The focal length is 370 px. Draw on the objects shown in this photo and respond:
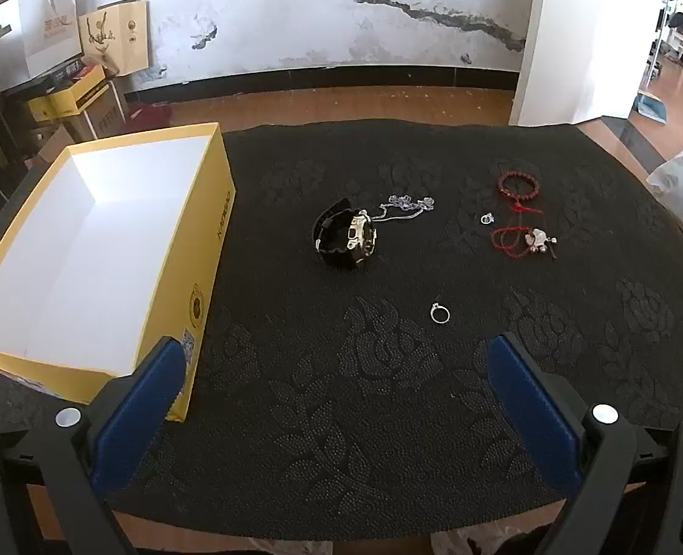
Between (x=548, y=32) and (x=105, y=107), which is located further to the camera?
(x=105, y=107)

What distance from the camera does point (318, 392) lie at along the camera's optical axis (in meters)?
0.32

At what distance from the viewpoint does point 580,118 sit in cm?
140.5

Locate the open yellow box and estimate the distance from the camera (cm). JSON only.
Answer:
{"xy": [186, 276], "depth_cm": 30.9}

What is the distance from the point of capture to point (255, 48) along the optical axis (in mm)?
1425

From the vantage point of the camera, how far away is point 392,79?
62.12 inches

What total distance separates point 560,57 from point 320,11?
1.03m

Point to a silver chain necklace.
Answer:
(407, 206)

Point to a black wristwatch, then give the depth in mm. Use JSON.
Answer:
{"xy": [348, 242], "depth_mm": 376}

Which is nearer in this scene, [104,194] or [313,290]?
[313,290]

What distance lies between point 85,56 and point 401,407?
1.73m

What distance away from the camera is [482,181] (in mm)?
486

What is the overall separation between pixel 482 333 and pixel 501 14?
1.70 metres

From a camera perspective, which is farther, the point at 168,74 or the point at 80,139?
the point at 168,74

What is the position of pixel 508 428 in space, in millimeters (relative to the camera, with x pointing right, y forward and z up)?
(148, 291, -139)

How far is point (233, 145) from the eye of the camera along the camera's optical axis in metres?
0.55

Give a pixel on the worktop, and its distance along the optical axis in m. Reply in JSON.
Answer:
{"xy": [392, 494], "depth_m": 0.265}

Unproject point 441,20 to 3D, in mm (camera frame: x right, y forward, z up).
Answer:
(466, 1344, 1143)

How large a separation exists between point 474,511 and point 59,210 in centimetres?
57.8

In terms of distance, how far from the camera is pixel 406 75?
1.56 metres

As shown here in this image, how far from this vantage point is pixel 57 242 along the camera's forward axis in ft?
1.27

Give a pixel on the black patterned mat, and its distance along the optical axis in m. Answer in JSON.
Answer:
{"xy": [332, 421], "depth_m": 0.304}

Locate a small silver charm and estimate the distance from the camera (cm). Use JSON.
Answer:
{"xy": [486, 219], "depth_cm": 44.0}
